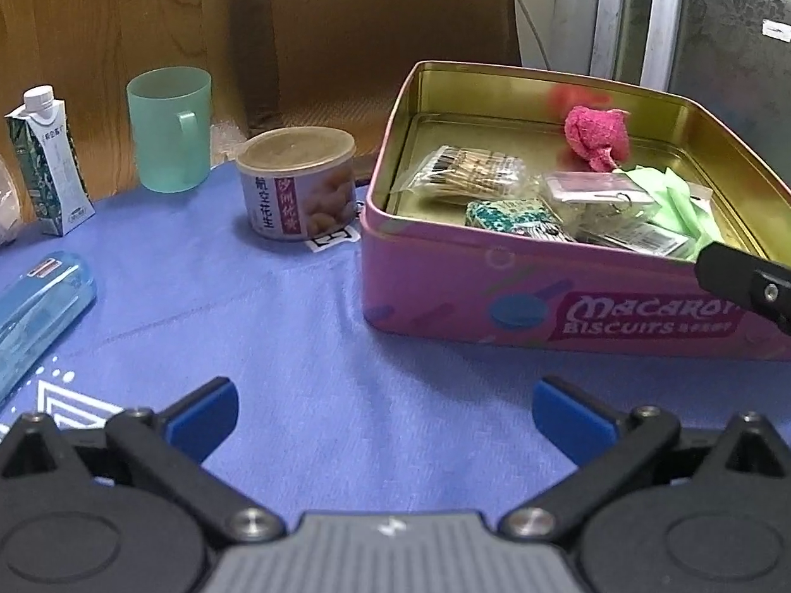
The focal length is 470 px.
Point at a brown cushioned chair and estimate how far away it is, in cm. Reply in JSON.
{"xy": [374, 28], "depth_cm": 48.0}
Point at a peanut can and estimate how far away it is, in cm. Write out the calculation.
Location: (296, 183)
Opposite edges: (241, 184), (354, 183)
Size in pixels = sqrt((354 - 241)^2 + (184 - 183)^2) = 113 px
Actual size: about 7.8 cm
Distance from the camera = focal length * actual size / size in pixels = 470 * 7.8 / 113 = 32.4 cm
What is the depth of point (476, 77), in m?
0.450
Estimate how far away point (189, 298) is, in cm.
27.3
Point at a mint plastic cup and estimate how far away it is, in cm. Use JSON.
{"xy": [169, 129], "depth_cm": 35.9}
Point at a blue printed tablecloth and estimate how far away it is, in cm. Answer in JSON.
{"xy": [267, 318], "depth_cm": 25.8}
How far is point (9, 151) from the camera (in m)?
0.365
